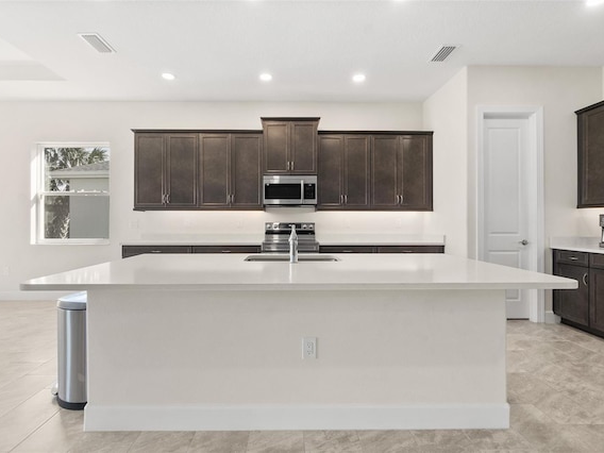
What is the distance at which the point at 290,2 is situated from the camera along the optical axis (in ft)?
9.95

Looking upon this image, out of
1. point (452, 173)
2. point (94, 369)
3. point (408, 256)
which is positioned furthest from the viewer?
point (452, 173)

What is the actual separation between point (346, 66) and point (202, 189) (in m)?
2.39

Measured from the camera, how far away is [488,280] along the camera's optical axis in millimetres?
1887

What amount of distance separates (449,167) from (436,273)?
3.06 metres

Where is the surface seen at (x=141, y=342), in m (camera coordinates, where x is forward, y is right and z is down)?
(2.09, -0.86, 0.62)

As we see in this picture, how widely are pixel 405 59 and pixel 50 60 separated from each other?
3.72 m

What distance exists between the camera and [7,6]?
3.08 meters

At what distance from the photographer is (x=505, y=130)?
445 centimetres

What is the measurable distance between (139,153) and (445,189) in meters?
3.98

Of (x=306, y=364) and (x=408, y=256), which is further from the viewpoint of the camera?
(x=408, y=256)

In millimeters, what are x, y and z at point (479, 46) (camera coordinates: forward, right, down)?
(3802, 1705, -1737)

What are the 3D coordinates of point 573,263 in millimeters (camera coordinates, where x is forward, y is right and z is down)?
(4082, 2805, 379)

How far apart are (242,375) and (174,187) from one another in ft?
11.9

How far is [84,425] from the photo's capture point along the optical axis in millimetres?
2090

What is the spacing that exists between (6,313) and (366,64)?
5206mm

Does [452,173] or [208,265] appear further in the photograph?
[452,173]

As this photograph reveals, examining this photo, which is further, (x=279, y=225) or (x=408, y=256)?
(x=279, y=225)

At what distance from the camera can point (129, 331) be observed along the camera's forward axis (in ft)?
6.86

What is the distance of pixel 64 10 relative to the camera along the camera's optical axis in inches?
123

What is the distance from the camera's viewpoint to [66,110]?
561 centimetres

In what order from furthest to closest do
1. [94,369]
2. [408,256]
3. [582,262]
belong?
1. [582,262]
2. [408,256]
3. [94,369]

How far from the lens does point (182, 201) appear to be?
522cm
